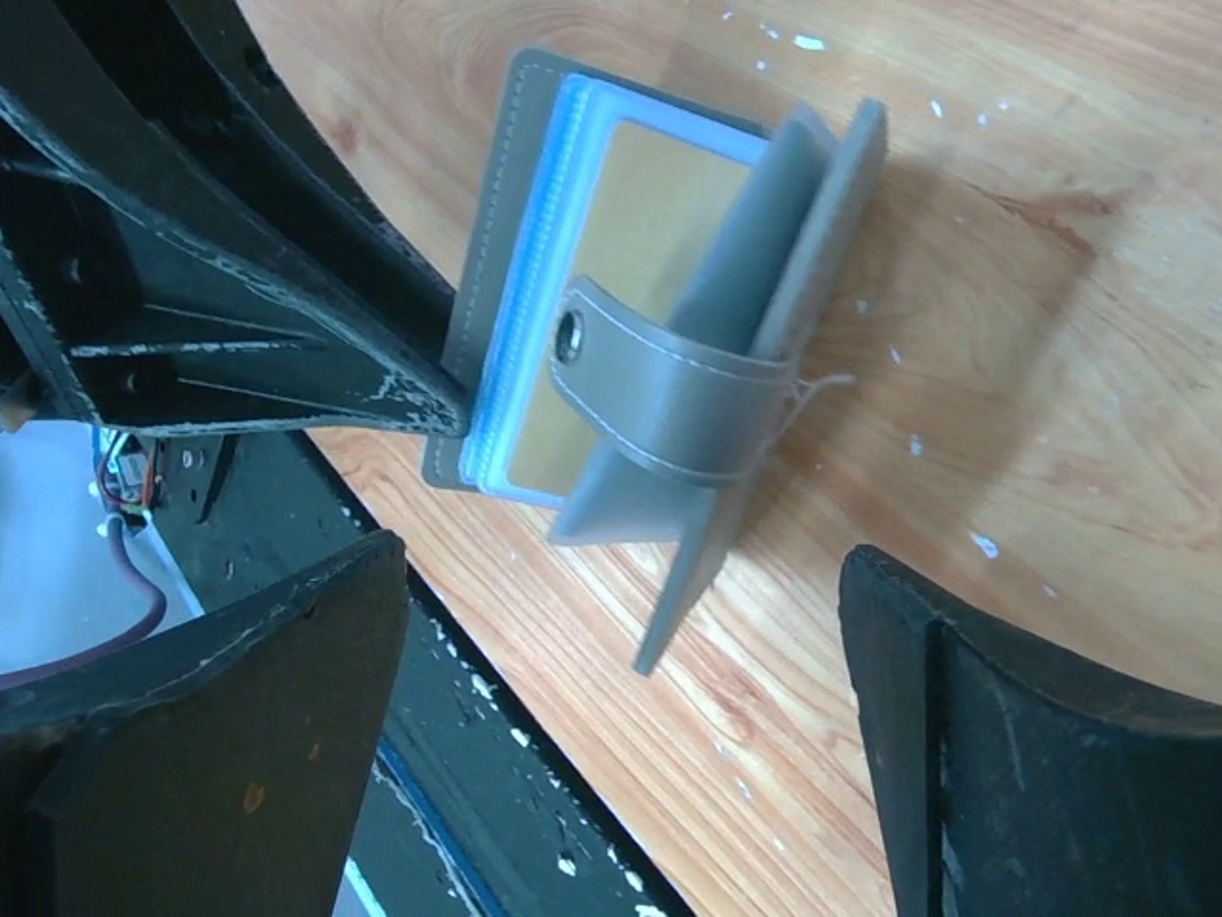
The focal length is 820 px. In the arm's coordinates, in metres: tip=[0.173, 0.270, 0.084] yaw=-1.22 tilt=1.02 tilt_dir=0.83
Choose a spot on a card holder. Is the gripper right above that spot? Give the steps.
Card holder: at (665, 218)
Where the gripper would land: (801, 519)
Gap right in the picture ≈ -0.011 m
Gap up in the picture ≈ 0.068 m
Picture right, in the arm's axes = (cos(yaw), sin(yaw)) = (cos(-1.22), sin(-1.22)) = (0.344, -0.939)
Picture up, in the arm's axes = (-sin(yaw), cos(yaw)) = (0.939, 0.344)
Move = gap right × picture right + gap up × picture up = -0.011 × (0.344, -0.939) + 0.068 × (0.939, 0.344) = (0.060, 0.034) m
Target = tip + move = (0.173, 0.270) + (0.060, 0.034) = (0.233, 0.304) m
Length of the move = √(0.060² + 0.034²) = 0.069 m
Lined up (within 0.02 m)? 0.069 ≥ 0.02, so no
